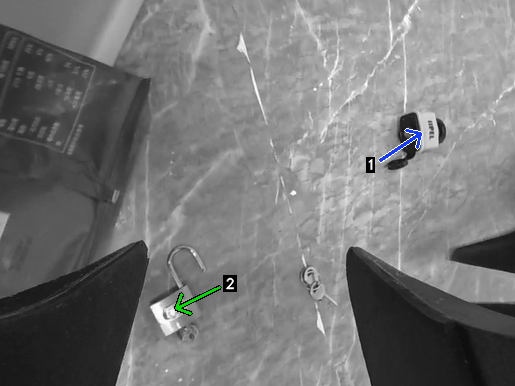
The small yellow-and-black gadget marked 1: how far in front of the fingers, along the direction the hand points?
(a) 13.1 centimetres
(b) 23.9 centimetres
(b) 23.9 centimetres
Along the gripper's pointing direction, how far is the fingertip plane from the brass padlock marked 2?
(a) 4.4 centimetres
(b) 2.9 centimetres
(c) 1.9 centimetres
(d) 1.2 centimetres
(a) 4.4 centimetres
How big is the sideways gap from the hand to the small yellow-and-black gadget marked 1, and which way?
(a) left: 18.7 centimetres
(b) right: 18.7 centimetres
(b) right: 18.7 centimetres
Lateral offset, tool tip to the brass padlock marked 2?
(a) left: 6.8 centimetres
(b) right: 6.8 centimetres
(a) left: 6.8 centimetres
